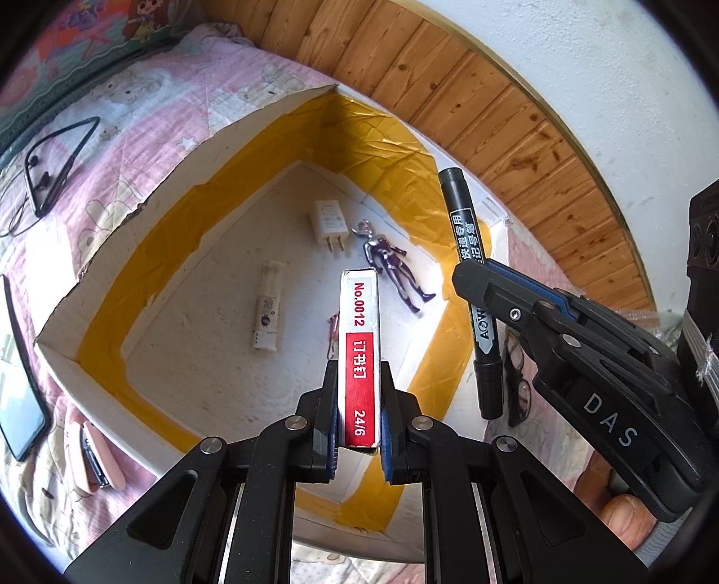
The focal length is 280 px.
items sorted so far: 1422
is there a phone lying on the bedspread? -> yes, over on the left
distance camera the pale tube at (268, 310)
[meters] Just the number. -> 0.223
In this image, which is closer: the spot at pixel (191, 294) or the spot at pixel (340, 171)? -> spot at pixel (191, 294)
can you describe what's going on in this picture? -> a black gripper is holding a small red and white box over an open white carton lined with yellow tape. a few little things are inside the carton, including a plug and a small figure. it all sits on a pink patterned bedspread next to a wood-panelled wall.
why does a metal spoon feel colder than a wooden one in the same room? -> metal conducts heat away from your hand faster than wood does.
How far back from the lens is the open box at (135, 216) (meters)? Just the number. -> 0.099
Given the white charger at (329, 222) and the red-and-white staple box at (360, 341), return the one farther from the camera. -> white charger
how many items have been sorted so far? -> 1422 items have been sorted so far.
